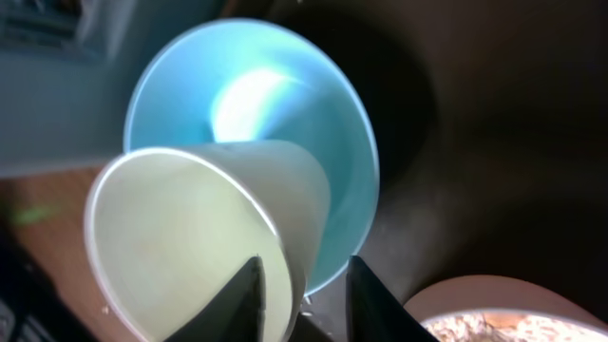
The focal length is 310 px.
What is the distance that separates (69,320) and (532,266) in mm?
349

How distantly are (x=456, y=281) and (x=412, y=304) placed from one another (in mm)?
24

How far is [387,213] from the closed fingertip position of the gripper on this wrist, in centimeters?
7.8

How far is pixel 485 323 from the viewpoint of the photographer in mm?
142

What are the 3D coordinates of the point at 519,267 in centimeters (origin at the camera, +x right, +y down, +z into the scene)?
(10.2, 4.6, 14.2)

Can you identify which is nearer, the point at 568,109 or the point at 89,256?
the point at 568,109

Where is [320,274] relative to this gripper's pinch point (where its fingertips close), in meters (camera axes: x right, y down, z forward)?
(0.010, 0.016, 0.054)

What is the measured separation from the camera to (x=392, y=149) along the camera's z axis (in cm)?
15.1

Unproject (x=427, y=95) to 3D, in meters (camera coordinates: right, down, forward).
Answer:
(0.058, -0.034, 0.141)

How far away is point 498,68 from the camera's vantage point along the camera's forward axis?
0.13m

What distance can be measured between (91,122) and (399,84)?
14.7cm

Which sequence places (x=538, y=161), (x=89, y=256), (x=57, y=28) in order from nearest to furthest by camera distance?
(x=57, y=28), (x=538, y=161), (x=89, y=256)

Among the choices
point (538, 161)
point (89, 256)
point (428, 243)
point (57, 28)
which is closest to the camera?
point (57, 28)

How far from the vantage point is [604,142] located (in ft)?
0.40

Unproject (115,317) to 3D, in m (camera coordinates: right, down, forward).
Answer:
(-0.152, 0.121, 0.250)

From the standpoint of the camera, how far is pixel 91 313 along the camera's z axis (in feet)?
0.85

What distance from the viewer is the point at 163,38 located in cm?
14.5

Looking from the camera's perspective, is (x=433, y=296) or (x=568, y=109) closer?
(x=568, y=109)

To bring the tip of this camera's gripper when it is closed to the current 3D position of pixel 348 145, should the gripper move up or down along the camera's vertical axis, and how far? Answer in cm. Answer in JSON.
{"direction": "up", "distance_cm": 4.7}

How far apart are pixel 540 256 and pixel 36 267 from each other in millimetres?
373

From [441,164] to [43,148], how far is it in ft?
0.59

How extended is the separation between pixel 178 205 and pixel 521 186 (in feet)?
0.50

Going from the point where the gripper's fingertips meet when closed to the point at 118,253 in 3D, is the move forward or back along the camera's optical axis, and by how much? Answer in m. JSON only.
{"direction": "forward", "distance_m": 0.020}

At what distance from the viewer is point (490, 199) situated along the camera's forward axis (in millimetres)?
141

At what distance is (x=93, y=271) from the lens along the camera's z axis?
0.817 ft

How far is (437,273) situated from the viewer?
0.15 m

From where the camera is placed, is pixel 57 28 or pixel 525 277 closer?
pixel 57 28
